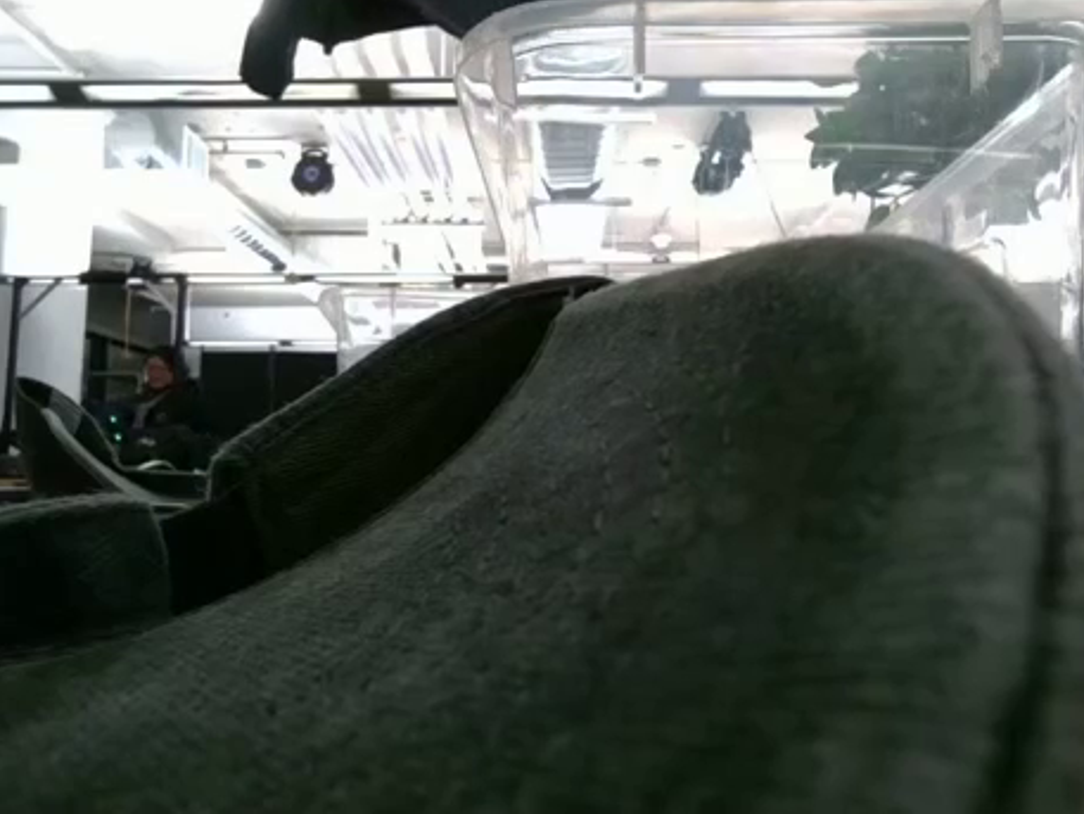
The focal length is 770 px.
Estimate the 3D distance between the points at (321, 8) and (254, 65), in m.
0.056
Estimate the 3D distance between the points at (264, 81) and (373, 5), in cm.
8.1
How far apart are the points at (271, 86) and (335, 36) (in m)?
0.052
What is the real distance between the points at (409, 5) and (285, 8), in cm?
7.4
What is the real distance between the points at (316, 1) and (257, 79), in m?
0.061
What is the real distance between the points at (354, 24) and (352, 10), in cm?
0.8
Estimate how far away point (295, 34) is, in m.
0.455
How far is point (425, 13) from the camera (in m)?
0.486
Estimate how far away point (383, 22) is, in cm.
46.9
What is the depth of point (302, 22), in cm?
45.4
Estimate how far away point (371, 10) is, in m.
0.465
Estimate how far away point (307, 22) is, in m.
0.454
